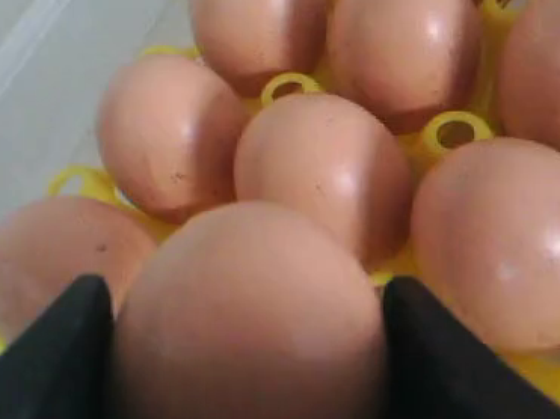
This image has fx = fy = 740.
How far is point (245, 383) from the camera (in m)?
0.09
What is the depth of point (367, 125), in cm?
17.1
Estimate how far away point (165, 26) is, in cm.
30.1
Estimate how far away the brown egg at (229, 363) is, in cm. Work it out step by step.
Actual span ≈ 3.6 cm
Endpoints: (113, 363), (384, 363)
Span in pixels = 384 - 113 = 271 px
Distance = focal length × actual span / span in pixels = 740 × 3.6 / 271 = 9.8 cm
